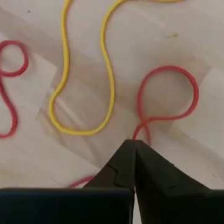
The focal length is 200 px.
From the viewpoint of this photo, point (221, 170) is 122 mm away.
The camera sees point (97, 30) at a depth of 118 mm.
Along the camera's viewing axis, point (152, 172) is 68 mm out.
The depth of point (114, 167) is 72 mm.
